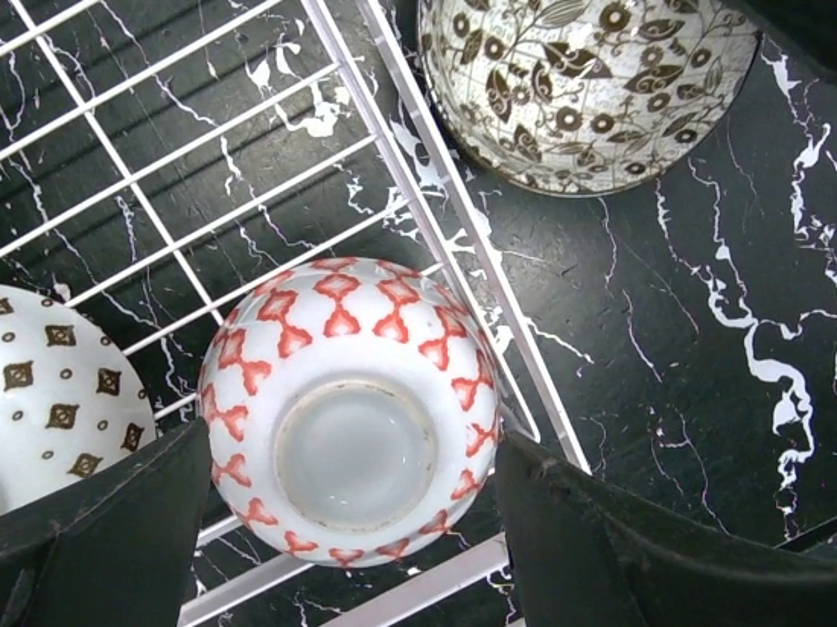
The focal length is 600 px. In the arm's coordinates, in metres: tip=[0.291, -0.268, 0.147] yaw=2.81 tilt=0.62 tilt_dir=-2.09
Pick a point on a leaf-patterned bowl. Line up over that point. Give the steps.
Leaf-patterned bowl: at (579, 93)
Where the gripper would land: (340, 403)
Error right in the picture ≈ 0.094 m
Error up in the picture ≈ 0.096 m
Picture right, in the arm's axes = (cos(yaw), sin(yaw)) = (cos(2.81), sin(2.81)) = (-0.946, 0.326)
Picture up, in the arm's axes = (-sin(yaw), cos(yaw)) = (-0.326, -0.946)
Move = error right × picture right + error up × picture up = 0.094 × (-0.946, 0.326) + 0.096 × (-0.326, -0.946) = (-0.120, -0.060) m
Target = tip + move = (0.291, -0.268) + (-0.120, -0.060) = (0.171, -0.328) m
Distance to move = √((-0.120)² + (-0.060)²) = 0.134 m
Lined up before the move (within 0.02 m)? 0.134 ≥ 0.02, so no
